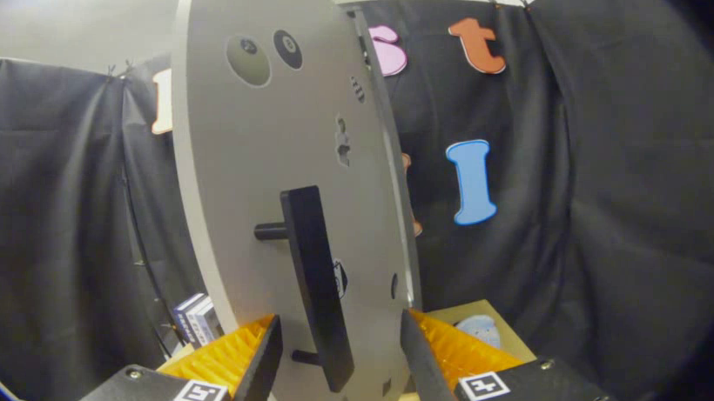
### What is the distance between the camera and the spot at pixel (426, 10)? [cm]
91 centimetres.

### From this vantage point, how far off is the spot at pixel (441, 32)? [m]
0.91 metres.

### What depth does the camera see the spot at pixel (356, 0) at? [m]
0.94 metres.

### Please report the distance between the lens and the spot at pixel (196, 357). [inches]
3 inches.

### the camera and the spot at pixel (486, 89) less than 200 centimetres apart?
Yes.

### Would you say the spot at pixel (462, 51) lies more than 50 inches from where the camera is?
No.

